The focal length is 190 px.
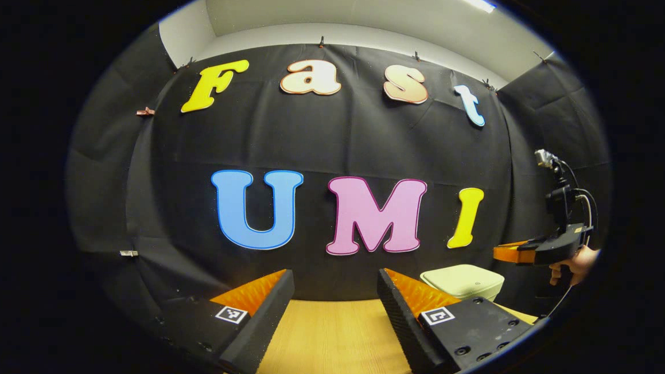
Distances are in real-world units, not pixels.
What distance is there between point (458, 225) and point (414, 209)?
0.269 m

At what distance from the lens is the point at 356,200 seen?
0.606 meters

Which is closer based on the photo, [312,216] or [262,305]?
[262,305]

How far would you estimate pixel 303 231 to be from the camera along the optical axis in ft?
1.972

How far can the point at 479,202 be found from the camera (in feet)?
2.119

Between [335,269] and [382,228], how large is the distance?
249mm

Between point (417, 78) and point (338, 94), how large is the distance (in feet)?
1.403

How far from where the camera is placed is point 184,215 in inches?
22.31

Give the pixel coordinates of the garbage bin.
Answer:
(463, 281)

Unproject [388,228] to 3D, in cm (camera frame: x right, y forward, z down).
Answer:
(20.5, 63.2, 17.2)

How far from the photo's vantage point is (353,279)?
2.060 ft

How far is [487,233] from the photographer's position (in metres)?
0.657

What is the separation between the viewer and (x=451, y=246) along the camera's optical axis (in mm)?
646

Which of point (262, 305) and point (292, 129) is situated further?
point (292, 129)

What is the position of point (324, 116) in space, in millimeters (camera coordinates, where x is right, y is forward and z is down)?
(-29, 604, -284)

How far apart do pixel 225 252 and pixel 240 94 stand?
716mm

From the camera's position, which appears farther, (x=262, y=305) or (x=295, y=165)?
(x=295, y=165)

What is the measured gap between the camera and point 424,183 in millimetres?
620
